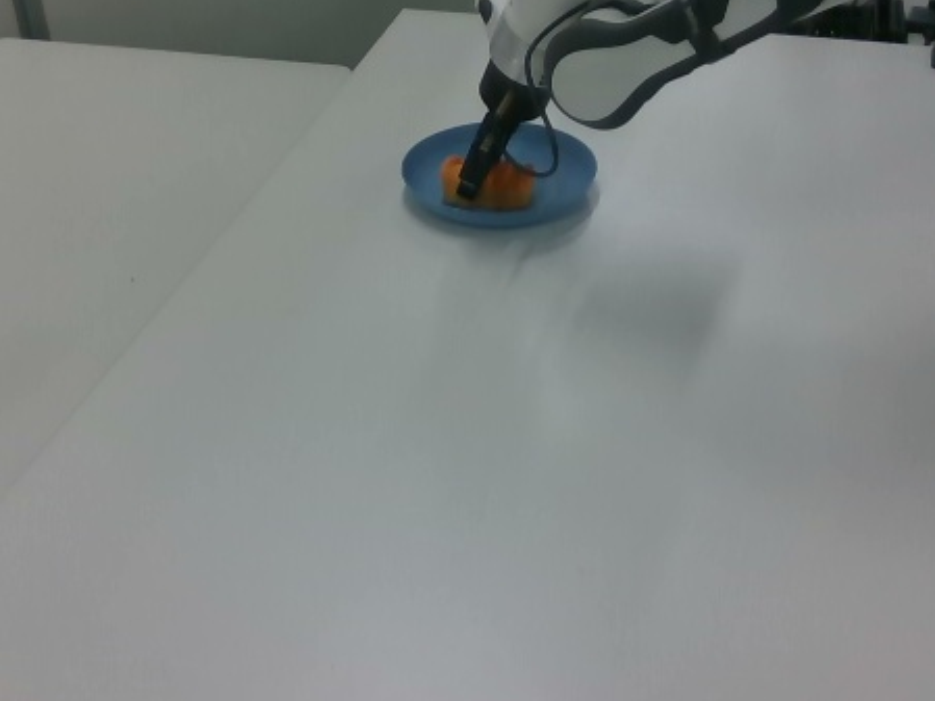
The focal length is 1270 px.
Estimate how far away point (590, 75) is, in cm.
111.1
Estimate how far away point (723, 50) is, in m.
1.052
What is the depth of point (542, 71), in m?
1.253
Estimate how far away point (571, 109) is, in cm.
114.3
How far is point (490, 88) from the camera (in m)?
1.306
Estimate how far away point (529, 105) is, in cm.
129.9
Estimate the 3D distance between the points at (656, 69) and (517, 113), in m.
0.239
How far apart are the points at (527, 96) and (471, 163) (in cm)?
9.5
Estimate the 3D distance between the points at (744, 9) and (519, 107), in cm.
31.3
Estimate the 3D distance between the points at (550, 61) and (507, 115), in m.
0.171
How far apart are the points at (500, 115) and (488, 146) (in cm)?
3.4
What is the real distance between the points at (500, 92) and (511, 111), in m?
0.024
